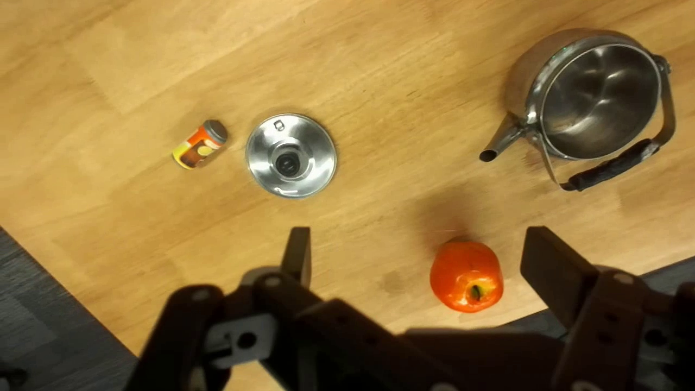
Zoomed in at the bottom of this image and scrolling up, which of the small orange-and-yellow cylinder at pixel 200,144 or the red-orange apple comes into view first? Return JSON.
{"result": "the red-orange apple"}
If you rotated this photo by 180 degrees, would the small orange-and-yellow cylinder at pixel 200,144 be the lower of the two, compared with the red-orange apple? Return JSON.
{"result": "yes"}
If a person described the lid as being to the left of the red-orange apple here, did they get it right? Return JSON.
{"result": "yes"}
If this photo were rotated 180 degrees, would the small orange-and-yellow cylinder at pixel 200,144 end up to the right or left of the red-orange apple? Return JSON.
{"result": "right"}
